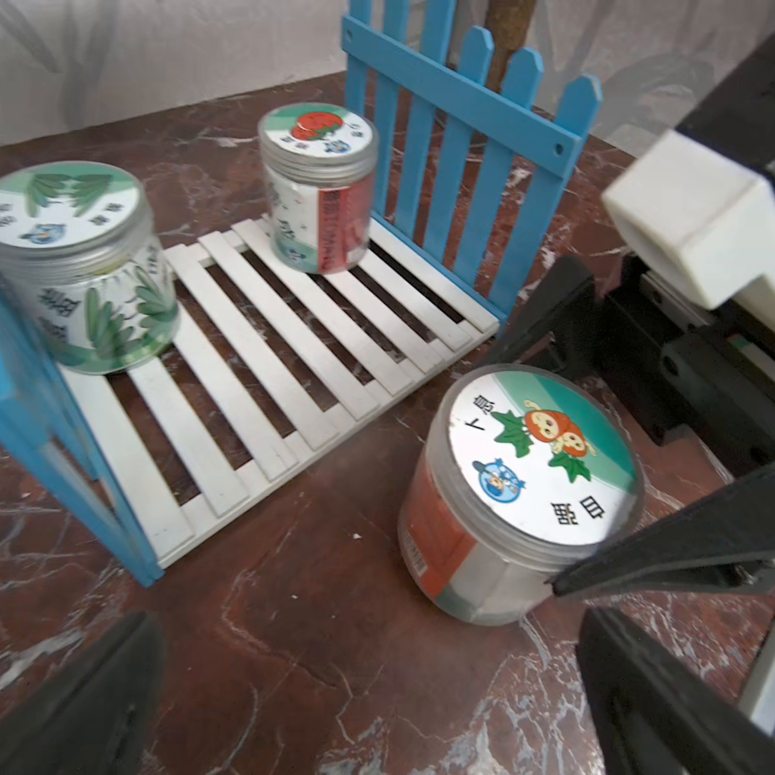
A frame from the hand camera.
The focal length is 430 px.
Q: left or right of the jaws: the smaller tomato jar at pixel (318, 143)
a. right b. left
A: b
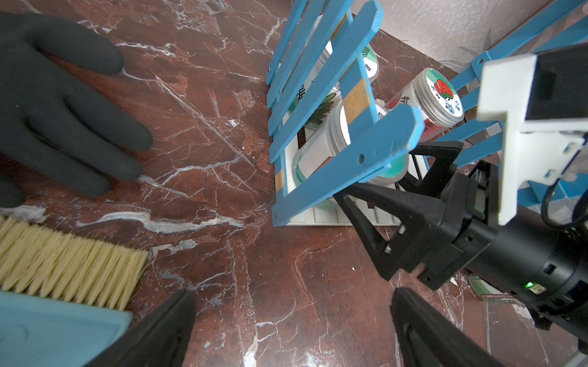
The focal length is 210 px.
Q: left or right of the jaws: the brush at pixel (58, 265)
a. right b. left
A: b
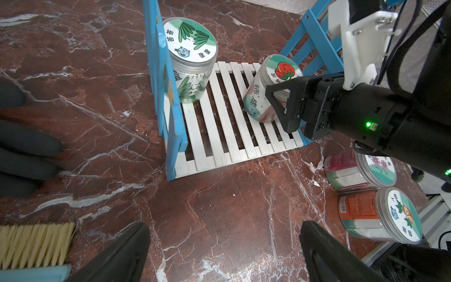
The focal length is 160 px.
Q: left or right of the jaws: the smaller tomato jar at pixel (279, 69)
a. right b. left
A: a
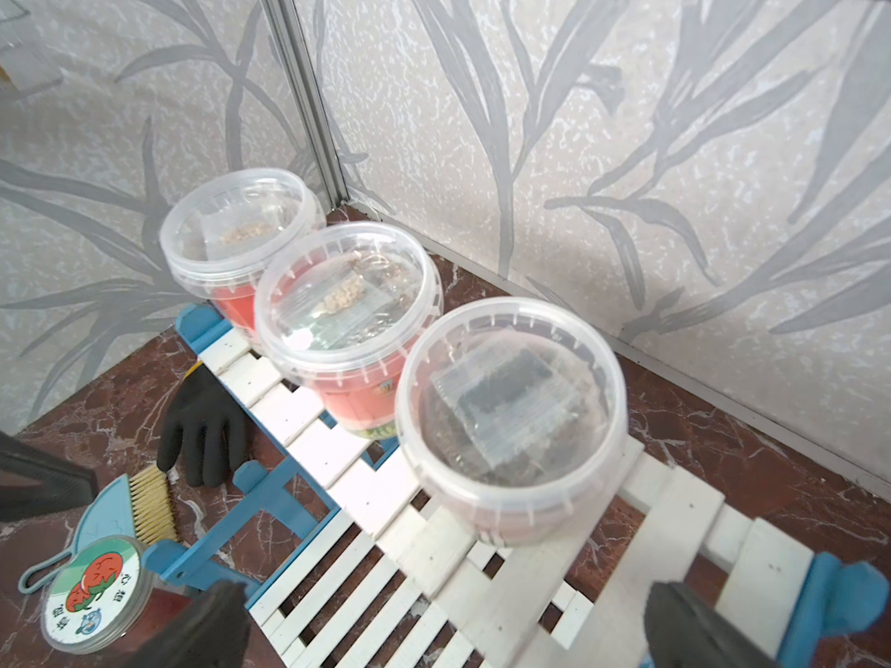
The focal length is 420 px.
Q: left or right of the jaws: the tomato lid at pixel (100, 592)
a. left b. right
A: a
